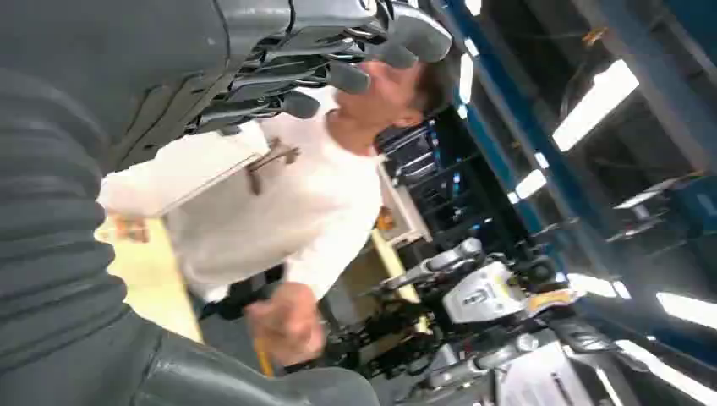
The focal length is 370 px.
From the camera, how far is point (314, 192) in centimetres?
75.9

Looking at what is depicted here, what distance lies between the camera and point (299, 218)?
0.767m
